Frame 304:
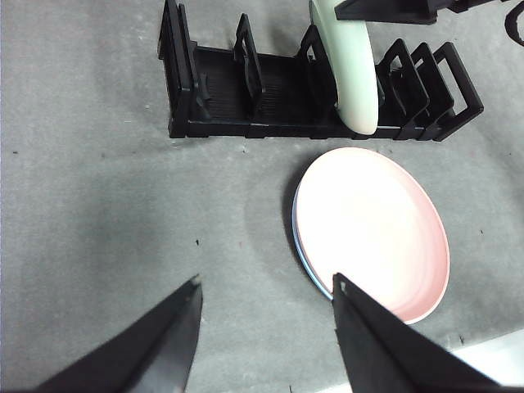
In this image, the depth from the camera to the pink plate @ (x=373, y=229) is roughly 44.1 centimeters.
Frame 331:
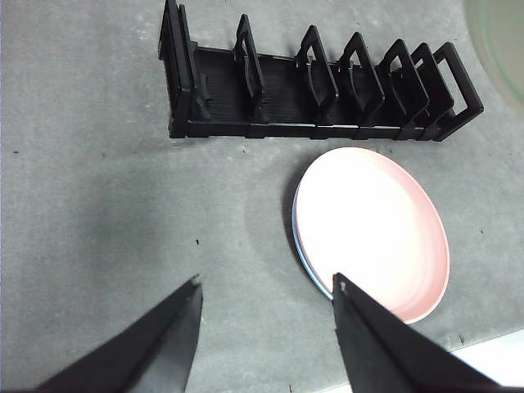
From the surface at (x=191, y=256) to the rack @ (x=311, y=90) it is 25.0 centimeters.
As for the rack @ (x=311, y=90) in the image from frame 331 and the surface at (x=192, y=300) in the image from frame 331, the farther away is the rack @ (x=311, y=90) in the image from frame 331.
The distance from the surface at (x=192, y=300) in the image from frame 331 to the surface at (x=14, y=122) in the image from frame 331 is 33.5 centimeters.
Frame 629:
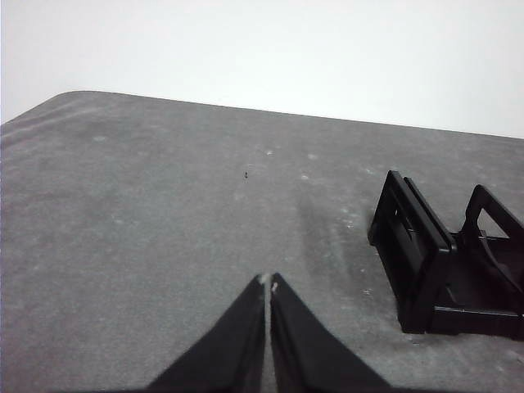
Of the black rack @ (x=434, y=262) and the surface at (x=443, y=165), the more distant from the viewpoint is the surface at (x=443, y=165).
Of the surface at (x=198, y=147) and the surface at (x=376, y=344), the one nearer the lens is the surface at (x=376, y=344).
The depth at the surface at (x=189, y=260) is 32.3 centimeters.
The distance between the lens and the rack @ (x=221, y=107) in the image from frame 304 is 42.8 centimeters.
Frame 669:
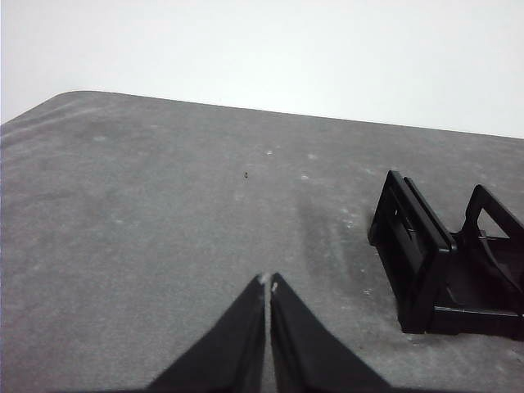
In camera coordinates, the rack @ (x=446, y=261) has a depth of 24.5 centimeters.
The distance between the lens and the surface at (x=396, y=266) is 31.8 centimeters.
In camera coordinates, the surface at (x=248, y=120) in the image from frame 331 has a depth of 42.3 centimeters.
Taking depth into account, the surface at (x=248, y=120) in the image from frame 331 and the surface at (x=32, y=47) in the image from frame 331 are 23.3 centimeters apart.
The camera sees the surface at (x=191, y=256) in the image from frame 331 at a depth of 35.3 centimeters.
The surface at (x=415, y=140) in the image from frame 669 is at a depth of 65.8 centimeters.
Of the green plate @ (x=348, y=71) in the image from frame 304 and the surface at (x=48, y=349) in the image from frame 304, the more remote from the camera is the green plate @ (x=348, y=71) in the image from frame 304.
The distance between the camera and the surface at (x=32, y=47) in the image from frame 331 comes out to 38.3 centimeters.
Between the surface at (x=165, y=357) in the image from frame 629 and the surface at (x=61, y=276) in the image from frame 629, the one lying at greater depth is the surface at (x=61, y=276) in the image from frame 629.
